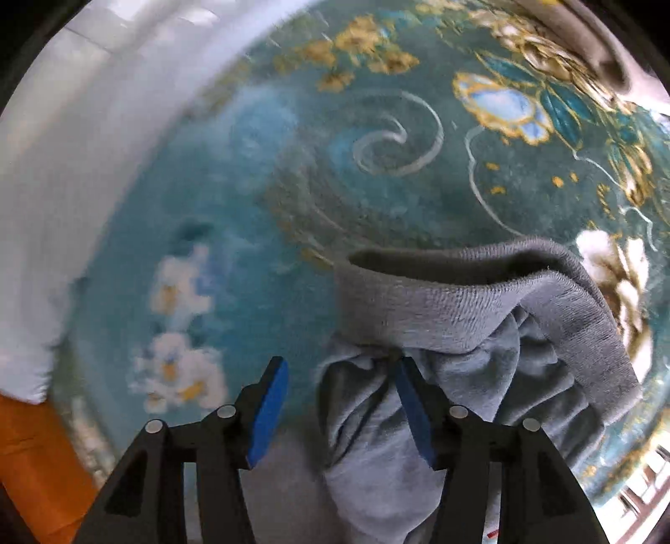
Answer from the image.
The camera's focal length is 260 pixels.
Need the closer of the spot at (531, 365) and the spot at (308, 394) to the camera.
spot at (531, 365)
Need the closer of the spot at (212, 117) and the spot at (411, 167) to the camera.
spot at (411, 167)
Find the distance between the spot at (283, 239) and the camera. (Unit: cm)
17.5
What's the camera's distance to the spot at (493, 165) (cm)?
14.1
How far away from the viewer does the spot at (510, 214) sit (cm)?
14.0
